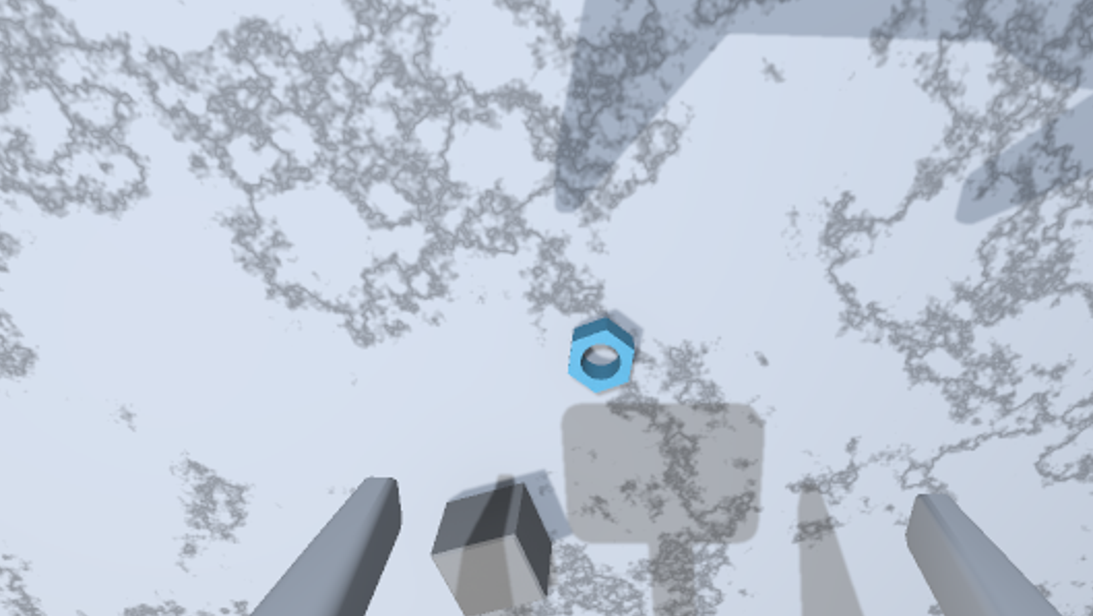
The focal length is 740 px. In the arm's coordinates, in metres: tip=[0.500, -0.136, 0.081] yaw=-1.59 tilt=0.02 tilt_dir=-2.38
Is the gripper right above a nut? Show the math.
Nut: pixel (606, 371)
Spot straight below the gripper: (637, 296)
Error right in the image ≈ -0.010 m
Error up in the image ≈ -0.023 m
Image right, in the arm's axes = (cos(yaw), sin(yaw)) = (cos(-1.59), sin(-1.59)) = (-0.019, -1.000)
Image up, in the arm's axes = (-sin(yaw), cos(yaw)) = (1.000, -0.019)
Move = error right × image right + error up × image up = -0.010 × (-0.019, -1.000) + (-0.023) × (1.000, -0.019) = (-0.023, 0.010) m
New position = tip + move = (0.500, -0.136) + (-0.023, 0.010) = (0.477, -0.126) m
Distance to move = √((-0.023)² + 0.010²) = 0.025 m
Lined up (within 0.02 m)? 0.025 ≥ 0.02, so no
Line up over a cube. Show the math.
Cube: pixel (492, 550)
Spot straight below the gripper: (637, 296)
Error right in the image ≈ -0.045 m
Error up in the image ≈ -0.077 m
Image right, in the arm's axes = (cos(yaw), sin(yaw)) = (cos(-1.59), sin(-1.59)) = (-0.019, -1.000)
Image up, in the arm's axes = (-sin(yaw), cos(yaw)) = (1.000, -0.019)
Move = error right × image right + error up × image up = -0.045 × (-0.019, -1.000) + (-0.077) × (1.000, -0.019) = (-0.076, 0.046) m
New position = tip + move = (0.500, -0.136) + (-0.076, 0.046) = (0.424, -0.090) m
Distance to move = √((-0.076)² + 0.046²) = 0.089 m
Lined up to begin with (within 0.02 m)? 0.089 ≥ 0.02, so no
